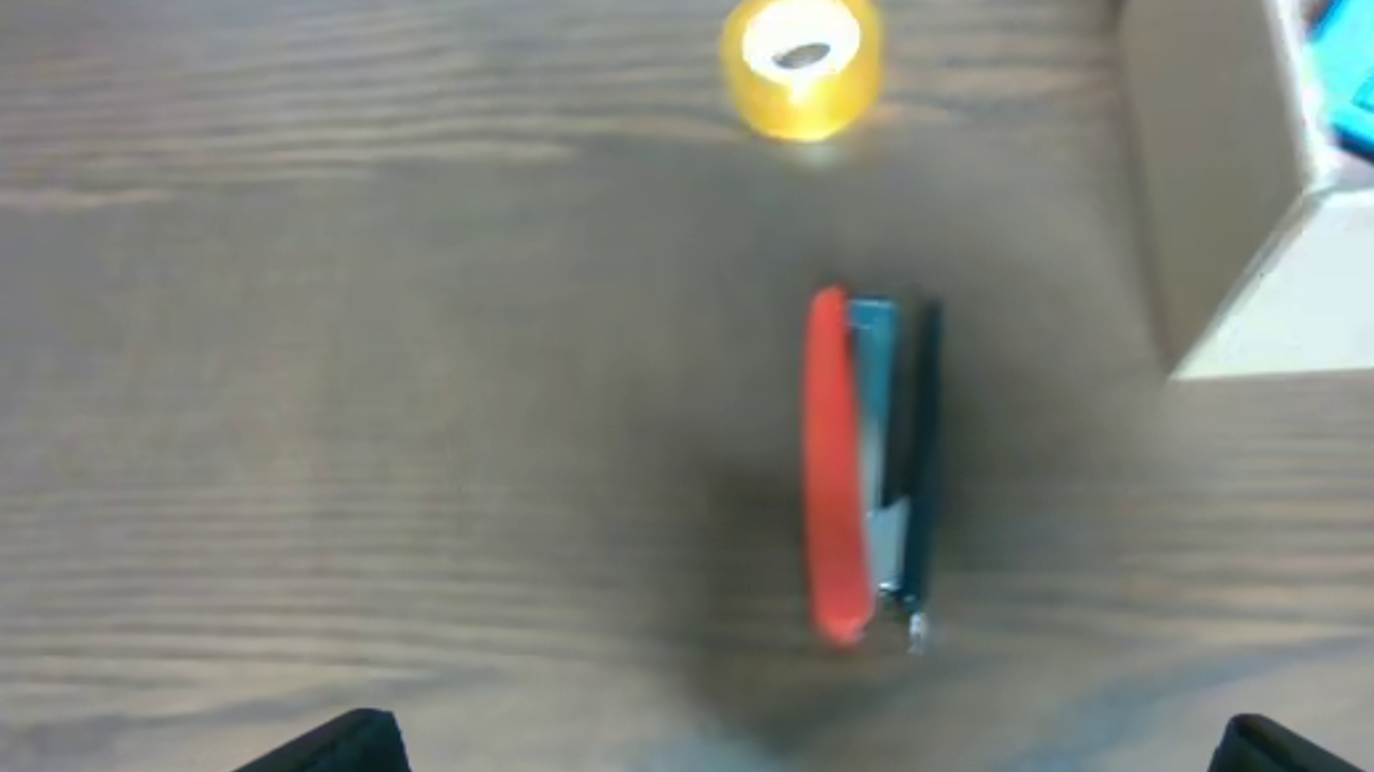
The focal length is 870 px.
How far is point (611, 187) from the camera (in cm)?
29.7
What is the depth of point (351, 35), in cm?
33.3
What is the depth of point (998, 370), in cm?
26.1
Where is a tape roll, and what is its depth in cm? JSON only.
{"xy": [802, 33], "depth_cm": 29.4}
